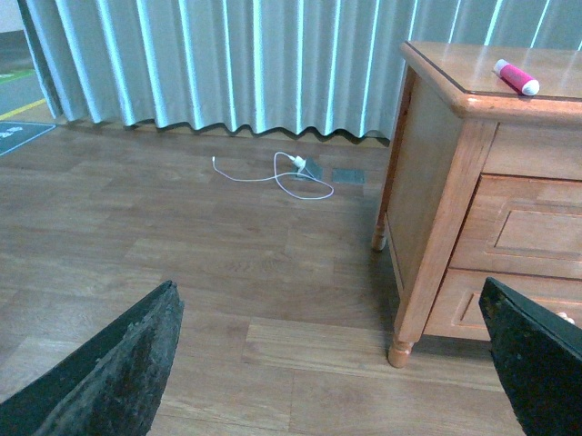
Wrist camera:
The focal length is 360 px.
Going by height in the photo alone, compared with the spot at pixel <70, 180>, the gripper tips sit lower.
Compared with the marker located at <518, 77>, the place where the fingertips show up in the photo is lower.
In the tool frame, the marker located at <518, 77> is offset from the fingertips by 9.8 inches to the right, 0.3 inches up and 13.9 inches forward.
